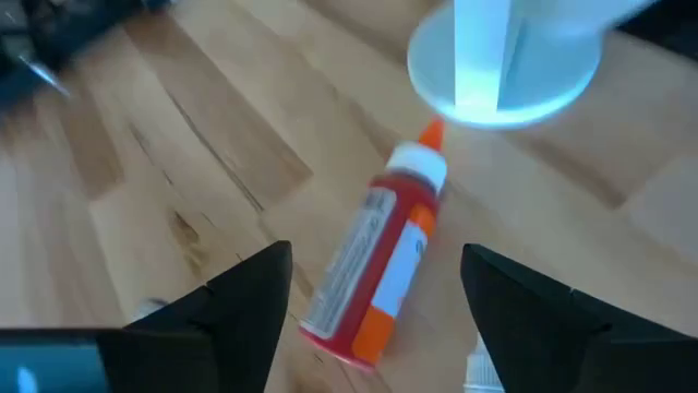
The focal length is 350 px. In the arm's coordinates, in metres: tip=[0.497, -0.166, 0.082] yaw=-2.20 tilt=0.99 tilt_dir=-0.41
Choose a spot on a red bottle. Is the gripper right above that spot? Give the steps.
Red bottle: at (347, 325)
Spot straight below the gripper: (405, 299)
Offset right in the picture ≈ -0.020 m
Offset up in the picture ≈ -0.011 m
Picture right, in the arm's axes = (cos(yaw), sin(yaw)) = (cos(-2.20), sin(-2.20)) = (-0.589, -0.808)
Picture up, in the arm's axes = (-sin(yaw), cos(yaw)) = (0.808, -0.589)
Move = offset right · picture right + offset up · picture up = -0.020 · (-0.589, -0.808) + (-0.011) · (0.808, -0.589) = (0.003, 0.023) m
Target = tip + move = (0.497, -0.166) + (0.003, 0.023) = (0.500, -0.143) m
Length of the move = √(0.003² + 0.023²) = 0.023 m
Lined up (within 0.02 m)? 0.023 ≥ 0.02, so no
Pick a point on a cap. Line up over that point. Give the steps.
Cap: at (418, 158)
Spot straight below the gripper: (405, 299)
Offset right in the picture ≈ 0.013 m
Offset up in the picture ≈ 0.060 m
Picture right, in the arm's axes = (cos(yaw), sin(yaw)) = (cos(-2.20), sin(-2.20)) = (-0.589, -0.808)
Picture up, in the arm's axes = (-sin(yaw), cos(yaw)) = (0.808, -0.589)
Move = offset right · picture right + offset up · picture up = 0.013 · (-0.589, -0.808) + 0.060 · (0.808, -0.589) = (0.041, -0.046) m
Target = tip + move = (0.497, -0.166) + (0.041, -0.046) = (0.538, -0.212) m
Length of the move = √(0.041² + (-0.046)²) = 0.062 m
Lined up to begin with (within 0.02 m)? 0.062 ≥ 0.02, so no
